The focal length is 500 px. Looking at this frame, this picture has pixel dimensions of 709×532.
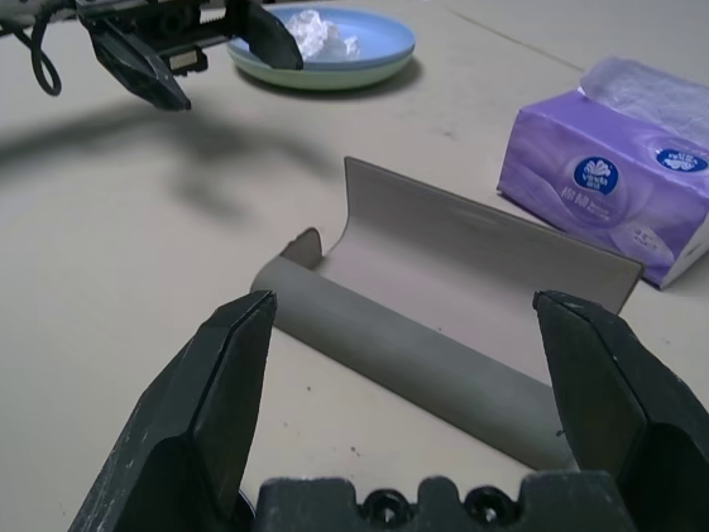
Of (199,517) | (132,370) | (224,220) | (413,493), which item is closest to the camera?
(199,517)

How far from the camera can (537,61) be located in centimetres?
57.8

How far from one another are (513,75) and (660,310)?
35.4 centimetres

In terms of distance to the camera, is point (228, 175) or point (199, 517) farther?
point (228, 175)

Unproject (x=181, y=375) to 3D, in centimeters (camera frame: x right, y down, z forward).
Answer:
(-3.1, 2.0, 8.8)

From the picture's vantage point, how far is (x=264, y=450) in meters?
0.198

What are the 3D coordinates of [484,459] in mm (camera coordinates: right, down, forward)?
(52, 77, 197)

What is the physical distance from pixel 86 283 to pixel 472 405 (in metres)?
0.207

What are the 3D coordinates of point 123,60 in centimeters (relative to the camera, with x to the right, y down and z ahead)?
(-12.6, -11.2, 26.9)

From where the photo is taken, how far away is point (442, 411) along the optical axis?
203 millimetres

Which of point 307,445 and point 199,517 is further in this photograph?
point 307,445

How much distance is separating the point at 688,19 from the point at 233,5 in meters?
0.761

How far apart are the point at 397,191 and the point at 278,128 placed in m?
0.191

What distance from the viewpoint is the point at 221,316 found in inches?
4.21

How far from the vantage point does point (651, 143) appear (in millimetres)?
271

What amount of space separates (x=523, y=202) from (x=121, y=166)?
28.2 centimetres

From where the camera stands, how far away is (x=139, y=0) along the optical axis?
0.971ft

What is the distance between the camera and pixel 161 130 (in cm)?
40.3

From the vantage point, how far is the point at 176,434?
7.5 cm

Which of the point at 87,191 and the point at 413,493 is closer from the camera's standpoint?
the point at 413,493

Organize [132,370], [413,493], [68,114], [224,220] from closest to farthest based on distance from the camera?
[413,493] → [132,370] → [224,220] → [68,114]

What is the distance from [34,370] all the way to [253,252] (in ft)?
0.402

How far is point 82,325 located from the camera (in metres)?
0.243
